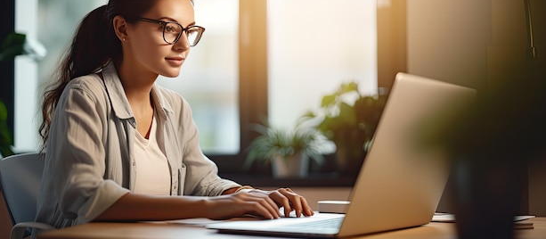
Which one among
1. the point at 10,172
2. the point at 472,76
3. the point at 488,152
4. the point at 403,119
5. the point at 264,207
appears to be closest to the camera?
the point at 488,152

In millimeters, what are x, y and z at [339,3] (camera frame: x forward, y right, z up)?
(3254, 317, 552)

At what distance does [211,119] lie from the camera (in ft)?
11.2

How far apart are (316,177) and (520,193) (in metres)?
2.47

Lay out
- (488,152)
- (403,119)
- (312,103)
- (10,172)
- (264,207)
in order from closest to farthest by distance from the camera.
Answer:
1. (488,152)
2. (403,119)
3. (264,207)
4. (10,172)
5. (312,103)

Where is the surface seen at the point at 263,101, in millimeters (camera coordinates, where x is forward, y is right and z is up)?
(3318, -47, 88)

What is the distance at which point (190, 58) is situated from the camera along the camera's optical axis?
339cm

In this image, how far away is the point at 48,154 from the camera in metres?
1.61

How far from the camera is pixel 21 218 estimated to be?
5.76 ft

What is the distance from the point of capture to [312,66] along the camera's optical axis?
3.29 metres

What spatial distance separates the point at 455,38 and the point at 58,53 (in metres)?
2.06

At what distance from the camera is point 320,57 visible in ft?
10.8

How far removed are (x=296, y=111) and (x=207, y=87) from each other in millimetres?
462

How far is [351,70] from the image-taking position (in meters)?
3.26

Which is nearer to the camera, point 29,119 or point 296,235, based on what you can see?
point 296,235

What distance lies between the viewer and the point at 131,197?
136 cm

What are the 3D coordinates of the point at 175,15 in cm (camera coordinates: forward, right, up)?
(183, -26, 28)

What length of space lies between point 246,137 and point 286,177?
36cm

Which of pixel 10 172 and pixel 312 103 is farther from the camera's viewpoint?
pixel 312 103

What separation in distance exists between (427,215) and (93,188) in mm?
669

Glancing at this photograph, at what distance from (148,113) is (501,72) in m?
1.41

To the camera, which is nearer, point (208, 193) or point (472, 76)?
point (208, 193)

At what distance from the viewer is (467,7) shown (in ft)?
8.95
